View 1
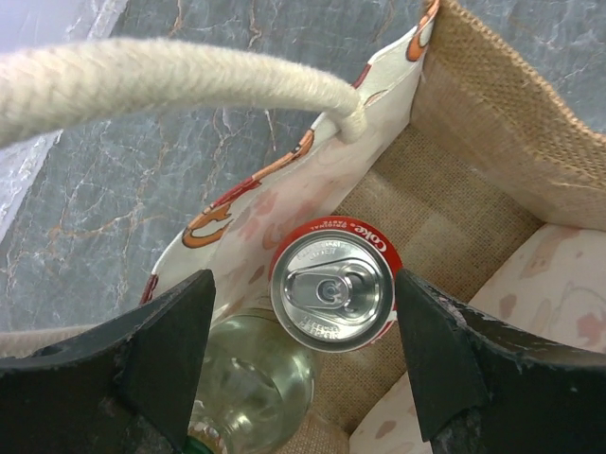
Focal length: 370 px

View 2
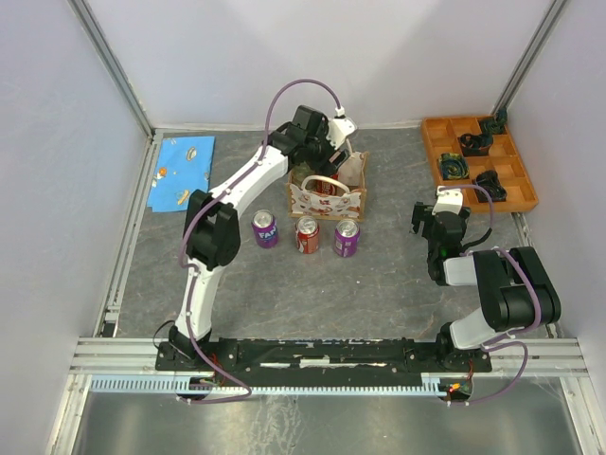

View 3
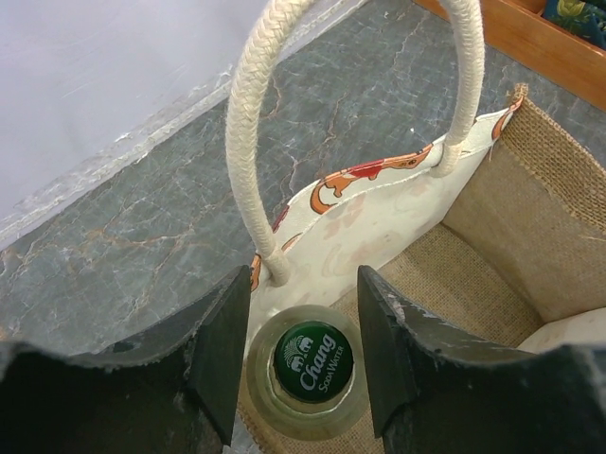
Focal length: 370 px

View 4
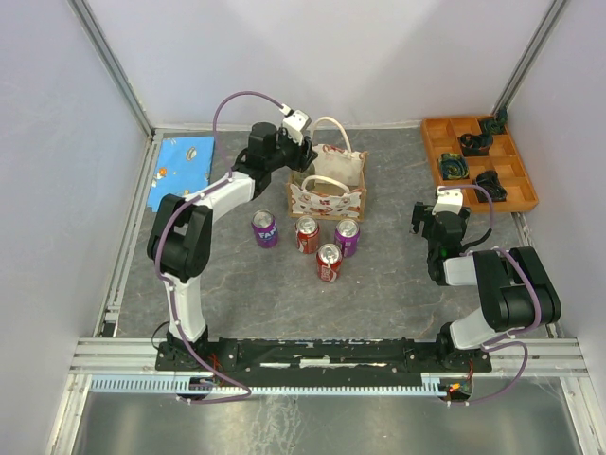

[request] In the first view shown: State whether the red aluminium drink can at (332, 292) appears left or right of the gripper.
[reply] right
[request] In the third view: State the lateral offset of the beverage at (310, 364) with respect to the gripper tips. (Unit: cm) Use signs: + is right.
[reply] +0.3
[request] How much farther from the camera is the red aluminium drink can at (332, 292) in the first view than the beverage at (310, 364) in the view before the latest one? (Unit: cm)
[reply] 3.7
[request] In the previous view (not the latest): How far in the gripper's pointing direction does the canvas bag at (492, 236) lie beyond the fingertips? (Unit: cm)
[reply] 7.9
